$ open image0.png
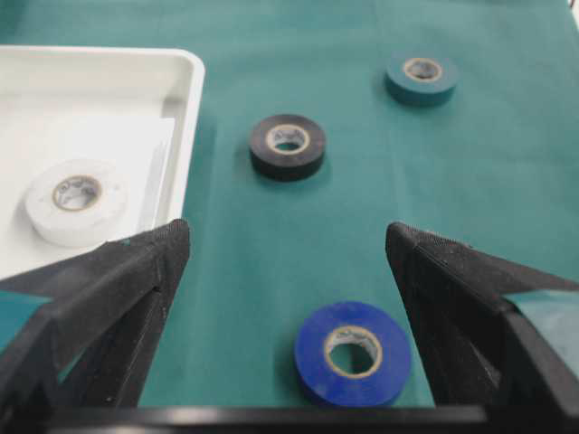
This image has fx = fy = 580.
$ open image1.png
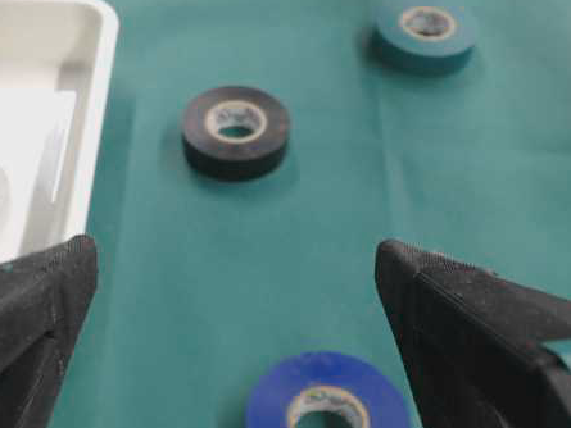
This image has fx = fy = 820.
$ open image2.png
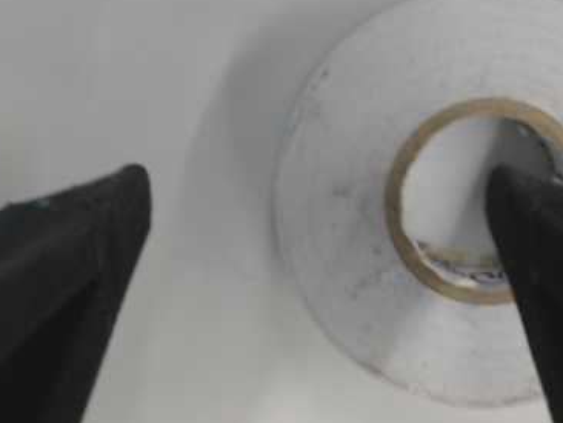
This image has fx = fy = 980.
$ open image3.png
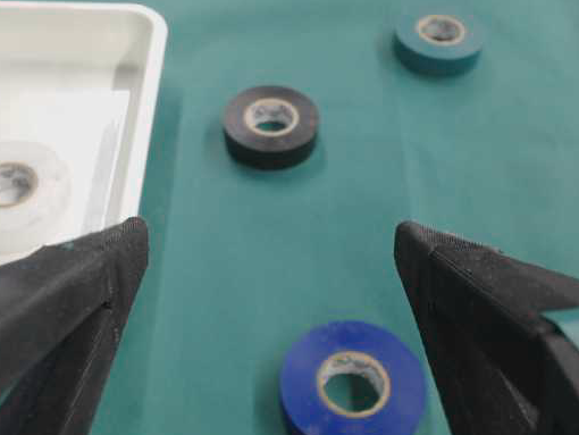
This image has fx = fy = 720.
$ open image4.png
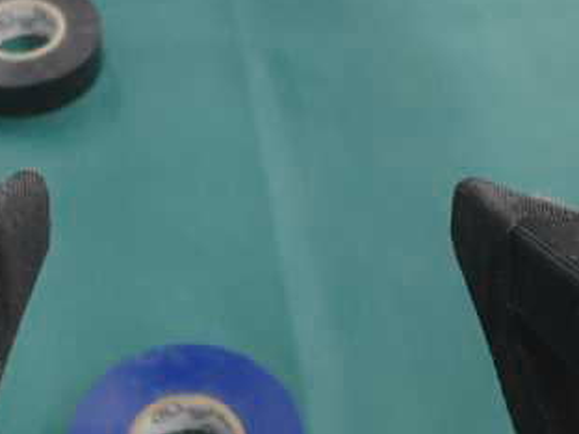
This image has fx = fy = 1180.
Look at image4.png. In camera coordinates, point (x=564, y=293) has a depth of 12.5 cm.
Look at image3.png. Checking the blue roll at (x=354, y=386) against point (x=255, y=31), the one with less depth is the blue roll at (x=354, y=386).
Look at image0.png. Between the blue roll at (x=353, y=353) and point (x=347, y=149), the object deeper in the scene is point (x=347, y=149).
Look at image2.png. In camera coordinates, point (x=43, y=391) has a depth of 13.3 cm.
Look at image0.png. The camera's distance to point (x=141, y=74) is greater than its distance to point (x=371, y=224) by 8.2 cm.
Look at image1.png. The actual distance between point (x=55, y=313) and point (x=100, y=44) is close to 38.8 cm.
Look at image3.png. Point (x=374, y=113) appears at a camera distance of 53.1 cm.
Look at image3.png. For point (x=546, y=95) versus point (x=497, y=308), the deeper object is point (x=546, y=95).
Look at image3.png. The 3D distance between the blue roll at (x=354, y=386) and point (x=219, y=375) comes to 7.2 cm.
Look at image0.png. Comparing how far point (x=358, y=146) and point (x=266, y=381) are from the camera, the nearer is point (x=266, y=381).
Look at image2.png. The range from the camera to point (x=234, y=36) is 18.6 cm.
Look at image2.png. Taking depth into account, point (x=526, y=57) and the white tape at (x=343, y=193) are 3.9 cm apart.
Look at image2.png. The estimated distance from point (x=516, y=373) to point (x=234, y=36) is 8.1 cm.
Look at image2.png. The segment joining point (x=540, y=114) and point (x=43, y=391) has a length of 9.3 cm.
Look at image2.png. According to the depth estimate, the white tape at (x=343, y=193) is 17.0 cm from the camera.
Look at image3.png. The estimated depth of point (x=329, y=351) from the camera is 38.3 cm.
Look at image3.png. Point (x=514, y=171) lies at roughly 50.1 cm from the camera.
